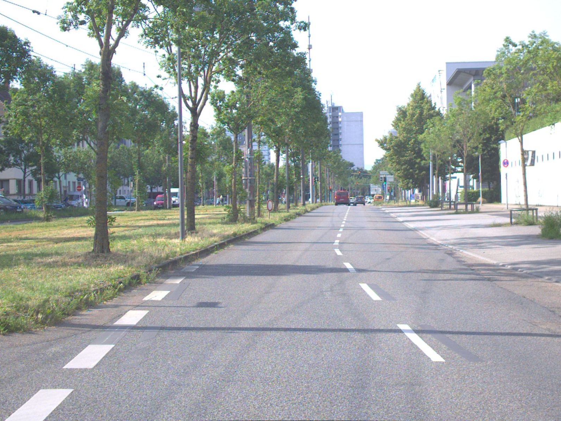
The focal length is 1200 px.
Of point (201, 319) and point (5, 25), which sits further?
point (5, 25)

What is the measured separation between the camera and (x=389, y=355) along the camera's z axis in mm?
11590

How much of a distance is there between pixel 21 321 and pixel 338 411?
517cm

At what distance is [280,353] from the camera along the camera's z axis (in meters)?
11.7

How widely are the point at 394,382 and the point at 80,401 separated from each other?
2.58 m

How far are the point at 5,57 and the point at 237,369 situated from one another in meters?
40.5

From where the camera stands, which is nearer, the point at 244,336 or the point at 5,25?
the point at 244,336

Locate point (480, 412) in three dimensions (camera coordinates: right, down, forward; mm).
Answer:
(1437, 1442, 8637)

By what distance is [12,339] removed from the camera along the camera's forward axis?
40.5 ft

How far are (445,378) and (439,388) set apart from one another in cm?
60

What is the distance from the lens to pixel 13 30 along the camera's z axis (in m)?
50.4

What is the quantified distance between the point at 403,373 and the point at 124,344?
3324mm

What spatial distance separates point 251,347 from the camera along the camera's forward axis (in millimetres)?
12277

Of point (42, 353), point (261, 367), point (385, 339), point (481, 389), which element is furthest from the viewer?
point (385, 339)

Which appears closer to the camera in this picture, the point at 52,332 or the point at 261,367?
the point at 261,367

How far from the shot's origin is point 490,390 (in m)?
9.64

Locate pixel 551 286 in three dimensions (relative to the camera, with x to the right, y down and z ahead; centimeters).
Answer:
(465, 129, 2056)

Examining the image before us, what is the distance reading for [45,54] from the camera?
50.7m

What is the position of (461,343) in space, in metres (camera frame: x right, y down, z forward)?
(1.92, 1.40, 12.73)

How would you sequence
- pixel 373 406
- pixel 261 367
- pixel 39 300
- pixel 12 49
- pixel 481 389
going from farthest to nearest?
1. pixel 12 49
2. pixel 39 300
3. pixel 261 367
4. pixel 481 389
5. pixel 373 406

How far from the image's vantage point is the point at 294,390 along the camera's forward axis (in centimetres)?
950

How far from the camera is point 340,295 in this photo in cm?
1849

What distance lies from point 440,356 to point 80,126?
53.9 m
